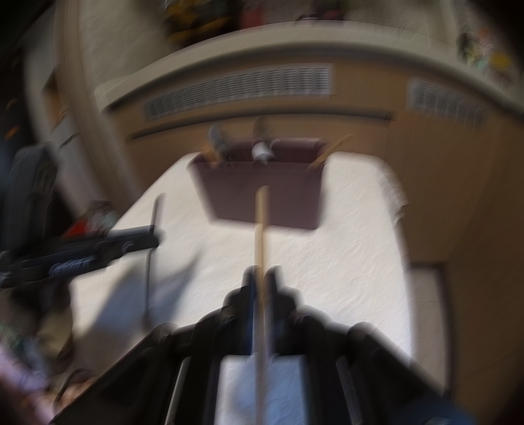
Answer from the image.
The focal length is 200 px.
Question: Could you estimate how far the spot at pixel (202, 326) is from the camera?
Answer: 7.0 cm.

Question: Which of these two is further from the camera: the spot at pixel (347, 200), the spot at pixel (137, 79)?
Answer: The spot at pixel (137, 79).

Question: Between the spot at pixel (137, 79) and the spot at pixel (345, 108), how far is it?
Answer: 60.5 cm.

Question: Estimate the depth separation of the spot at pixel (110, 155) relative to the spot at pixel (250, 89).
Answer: 18.8 cm.

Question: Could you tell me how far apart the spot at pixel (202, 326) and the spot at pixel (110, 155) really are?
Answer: 84.7 cm.

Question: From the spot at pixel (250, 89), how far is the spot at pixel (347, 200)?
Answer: 35.4 cm.

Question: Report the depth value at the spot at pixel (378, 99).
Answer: 34.4 cm.

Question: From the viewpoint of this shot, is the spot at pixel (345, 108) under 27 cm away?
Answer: Nope.

